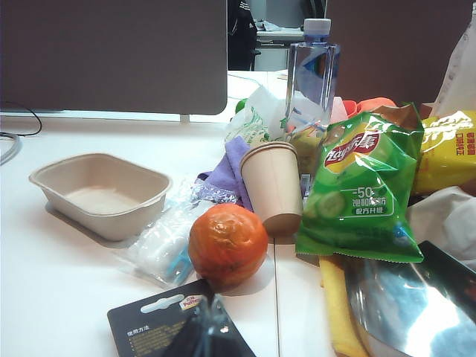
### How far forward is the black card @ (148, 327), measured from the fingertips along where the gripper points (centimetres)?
11 cm along the approach axis.

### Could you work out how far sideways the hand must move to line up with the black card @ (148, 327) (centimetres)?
Looks like 7 cm to the left.

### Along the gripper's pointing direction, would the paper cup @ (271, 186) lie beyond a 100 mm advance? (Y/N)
Y

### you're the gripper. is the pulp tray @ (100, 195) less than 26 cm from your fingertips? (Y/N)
N

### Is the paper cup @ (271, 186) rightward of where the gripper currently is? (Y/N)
Y

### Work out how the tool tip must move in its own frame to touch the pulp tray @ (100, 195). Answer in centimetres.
The gripper should go 20 cm to the left, 17 cm down and 34 cm forward.

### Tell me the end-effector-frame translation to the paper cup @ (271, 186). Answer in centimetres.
The hand-frame displacement from the fingertips to the paper cup @ (271, 186) is 4 cm to the right, 12 cm down and 27 cm forward.

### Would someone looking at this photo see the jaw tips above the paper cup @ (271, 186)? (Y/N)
N.

